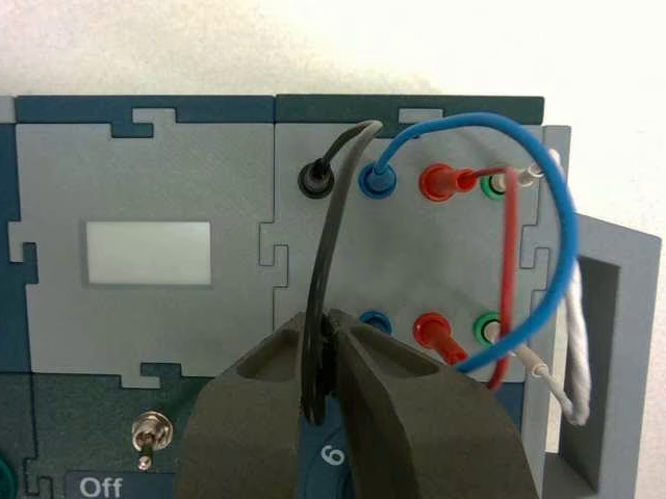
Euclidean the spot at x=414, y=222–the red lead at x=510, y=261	4.0 cm
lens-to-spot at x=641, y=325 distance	18.2 cm
